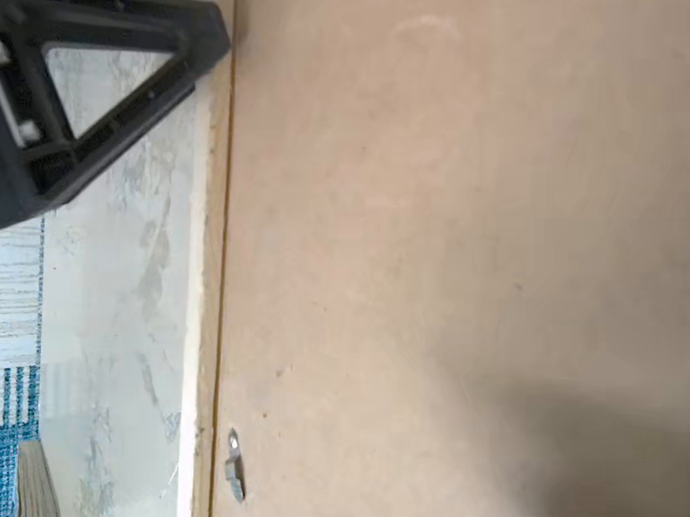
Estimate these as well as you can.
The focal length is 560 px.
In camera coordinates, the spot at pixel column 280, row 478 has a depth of 17.6 centimeters.
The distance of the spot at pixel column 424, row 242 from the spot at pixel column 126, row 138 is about 9.8 centimeters.
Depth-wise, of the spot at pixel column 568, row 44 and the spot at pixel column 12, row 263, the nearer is the spot at pixel column 568, row 44.
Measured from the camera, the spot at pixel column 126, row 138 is 16.6 centimeters away.
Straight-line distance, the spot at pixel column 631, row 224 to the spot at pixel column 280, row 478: 12.9 centimeters.
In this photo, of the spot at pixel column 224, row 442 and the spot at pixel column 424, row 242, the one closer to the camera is the spot at pixel column 424, row 242.
